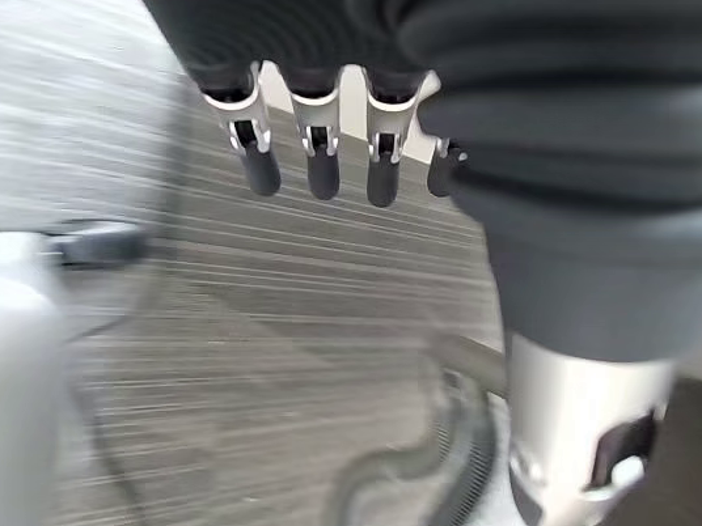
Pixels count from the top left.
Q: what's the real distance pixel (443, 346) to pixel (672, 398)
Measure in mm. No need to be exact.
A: 892
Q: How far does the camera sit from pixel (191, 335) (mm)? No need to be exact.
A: 694
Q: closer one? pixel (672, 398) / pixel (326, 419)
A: pixel (672, 398)
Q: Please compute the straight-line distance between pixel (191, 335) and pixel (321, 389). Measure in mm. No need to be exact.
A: 287
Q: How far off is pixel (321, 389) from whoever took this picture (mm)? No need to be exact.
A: 844
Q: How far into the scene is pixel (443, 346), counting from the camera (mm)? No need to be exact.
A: 1013
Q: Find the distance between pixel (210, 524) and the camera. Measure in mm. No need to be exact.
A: 768
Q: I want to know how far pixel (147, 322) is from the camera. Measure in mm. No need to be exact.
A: 657
